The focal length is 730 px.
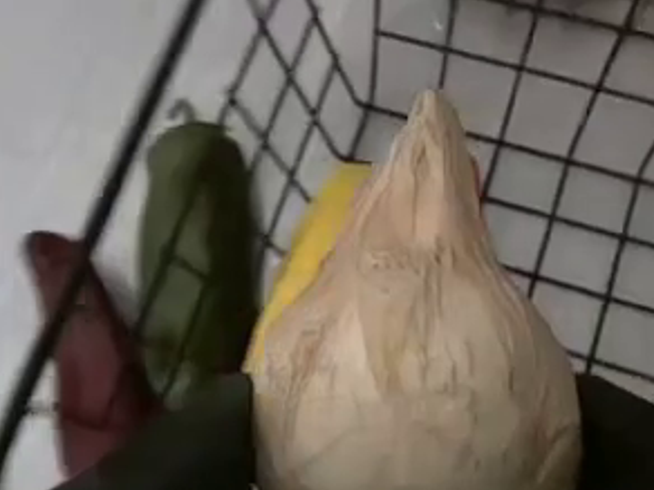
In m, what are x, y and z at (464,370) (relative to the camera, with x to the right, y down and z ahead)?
(0.016, 0.015, 0.085)

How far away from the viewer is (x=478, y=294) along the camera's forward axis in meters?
0.091

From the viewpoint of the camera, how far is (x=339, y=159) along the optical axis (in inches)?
12.16

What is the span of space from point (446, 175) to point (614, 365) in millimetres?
201

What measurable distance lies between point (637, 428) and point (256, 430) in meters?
0.047

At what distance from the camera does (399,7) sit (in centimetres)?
32.8

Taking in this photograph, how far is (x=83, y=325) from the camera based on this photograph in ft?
0.851

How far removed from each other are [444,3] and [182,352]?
19.1cm

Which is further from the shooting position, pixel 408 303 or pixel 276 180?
pixel 276 180

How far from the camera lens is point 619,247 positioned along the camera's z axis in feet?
0.924

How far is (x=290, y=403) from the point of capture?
9.0cm

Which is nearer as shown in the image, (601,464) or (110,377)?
(601,464)

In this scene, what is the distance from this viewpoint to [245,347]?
0.271 m

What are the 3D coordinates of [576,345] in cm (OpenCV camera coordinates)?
(9.6, 3.9, 27.5)

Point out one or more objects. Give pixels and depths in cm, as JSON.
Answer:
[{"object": "whitish garlic", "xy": [415, 368], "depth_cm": 8.5}]

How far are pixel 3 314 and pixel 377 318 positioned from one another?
0.260 m

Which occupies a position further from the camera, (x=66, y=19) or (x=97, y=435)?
(x=66, y=19)

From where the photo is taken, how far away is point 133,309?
0.980 ft
